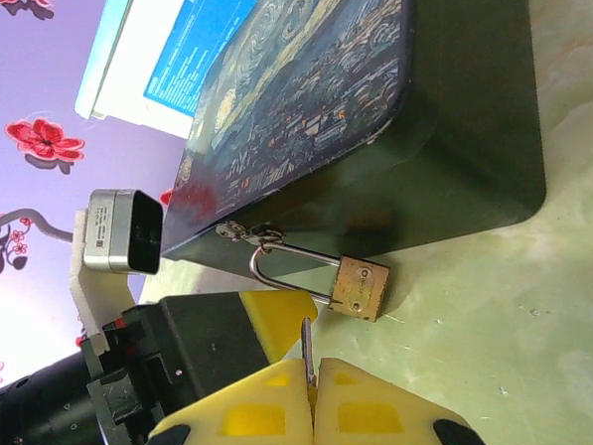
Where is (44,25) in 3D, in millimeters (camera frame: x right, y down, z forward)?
(-464, -363, 721)

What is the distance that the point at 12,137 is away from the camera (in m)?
0.677

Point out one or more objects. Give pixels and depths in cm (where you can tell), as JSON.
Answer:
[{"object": "painted box", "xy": [380, 119], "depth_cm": 10.9}, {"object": "key", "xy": [308, 348]}, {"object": "padlock", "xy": [362, 287], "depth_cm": 19.8}]

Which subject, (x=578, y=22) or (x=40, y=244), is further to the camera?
(x=40, y=244)

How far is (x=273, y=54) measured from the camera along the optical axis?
20.9 cm

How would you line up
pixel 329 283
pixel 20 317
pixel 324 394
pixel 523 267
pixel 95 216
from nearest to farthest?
pixel 324 394 < pixel 523 267 < pixel 95 216 < pixel 329 283 < pixel 20 317

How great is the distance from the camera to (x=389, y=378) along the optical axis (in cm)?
18.4

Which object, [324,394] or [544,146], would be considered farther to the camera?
[544,146]

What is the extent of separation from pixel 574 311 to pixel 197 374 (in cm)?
14.2

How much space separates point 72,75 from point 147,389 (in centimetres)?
76.2

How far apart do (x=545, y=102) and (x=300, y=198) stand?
112 millimetres

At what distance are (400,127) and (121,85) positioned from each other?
1.525 feet

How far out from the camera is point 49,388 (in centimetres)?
18.0

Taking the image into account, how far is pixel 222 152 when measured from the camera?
23.0 centimetres

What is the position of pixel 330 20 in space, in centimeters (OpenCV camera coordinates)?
(1.4, -8.3, 15.9)

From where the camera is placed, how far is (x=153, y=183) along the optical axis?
2.603ft

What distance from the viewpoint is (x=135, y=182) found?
776 millimetres

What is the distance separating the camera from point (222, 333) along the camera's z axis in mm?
162
